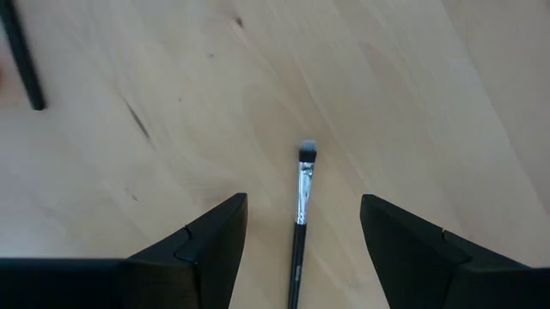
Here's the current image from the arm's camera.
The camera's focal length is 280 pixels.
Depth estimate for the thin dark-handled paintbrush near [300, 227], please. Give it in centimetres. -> That's 18.2 centimetres.
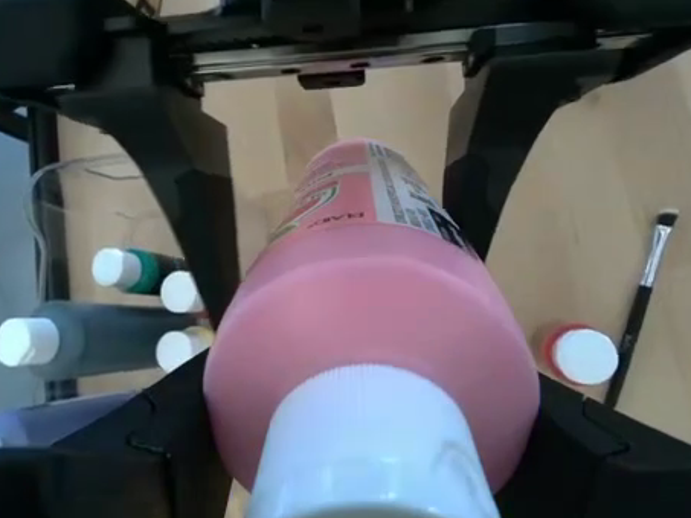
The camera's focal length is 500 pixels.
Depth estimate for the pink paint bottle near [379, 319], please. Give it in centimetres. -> That's 6.2 centimetres.
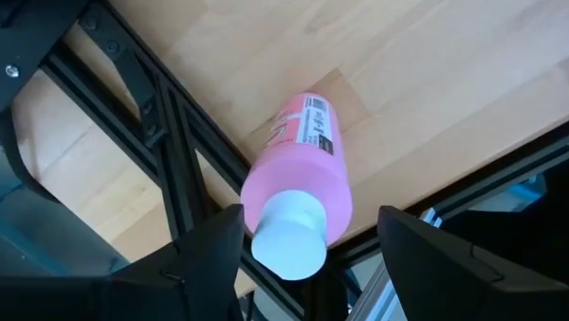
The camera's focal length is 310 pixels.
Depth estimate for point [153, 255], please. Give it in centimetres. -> That's 6.7 centimetres.
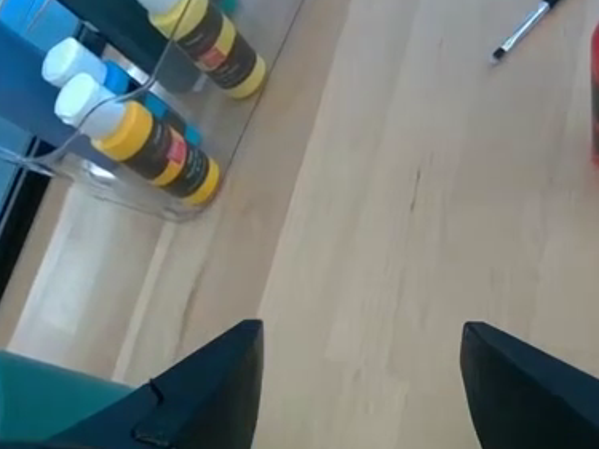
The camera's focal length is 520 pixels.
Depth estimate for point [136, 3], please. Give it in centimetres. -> That's 33.4 centimetres.
